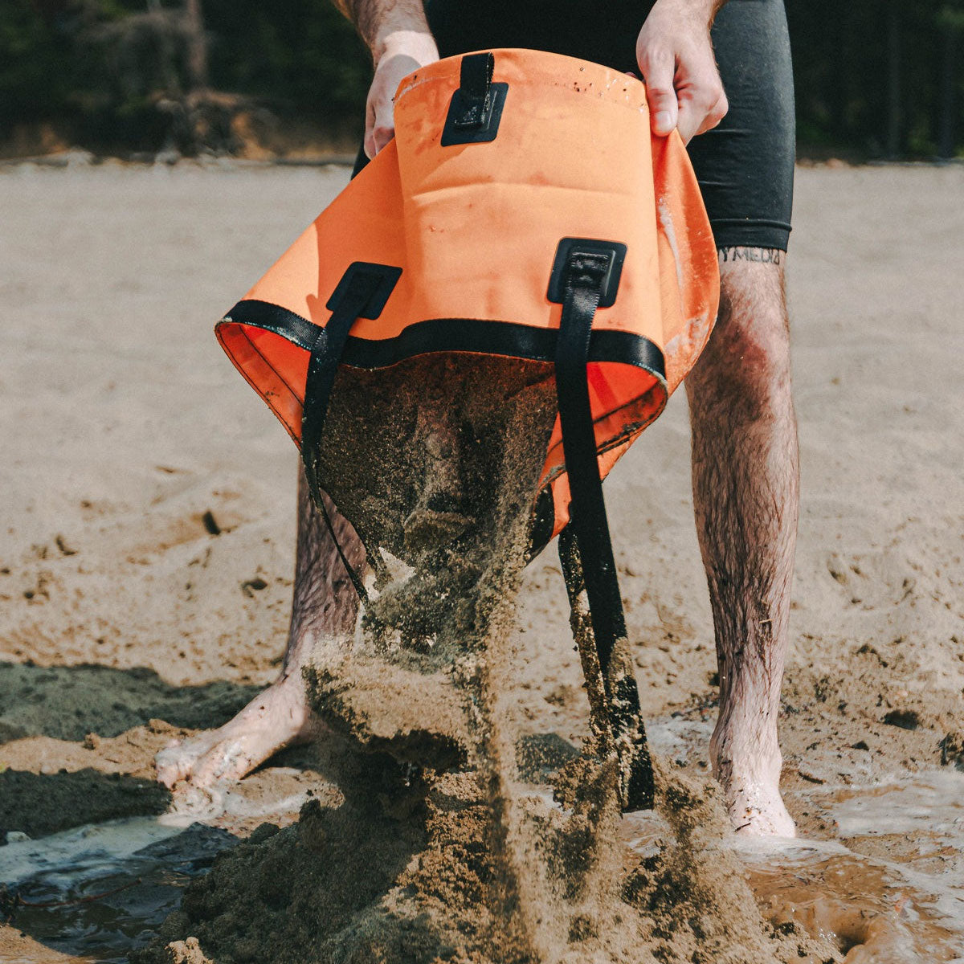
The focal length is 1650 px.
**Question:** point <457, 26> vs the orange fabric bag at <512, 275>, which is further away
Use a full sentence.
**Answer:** Between point <457, 26> and the orange fabric bag at <512, 275>, the greater distance from the camera belongs to point <457, 26>.

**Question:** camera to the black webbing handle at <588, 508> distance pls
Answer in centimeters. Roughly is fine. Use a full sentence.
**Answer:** The camera sees the black webbing handle at <588, 508> at a depth of 121 centimeters.

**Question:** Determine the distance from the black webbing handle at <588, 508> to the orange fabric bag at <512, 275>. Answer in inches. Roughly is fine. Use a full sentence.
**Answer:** The distance separating the black webbing handle at <588, 508> and the orange fabric bag at <512, 275> is roughly 7 inches.

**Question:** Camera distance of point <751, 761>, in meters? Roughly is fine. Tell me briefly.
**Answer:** The camera sees point <751, 761> at a depth of 1.47 meters.

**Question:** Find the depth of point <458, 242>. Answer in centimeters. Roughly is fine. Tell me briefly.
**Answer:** The range from the camera to point <458, 242> is 123 centimeters.

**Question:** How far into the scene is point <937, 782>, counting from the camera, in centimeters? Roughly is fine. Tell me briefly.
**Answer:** The z-distance from the camera to point <937, 782> is 152 centimeters.

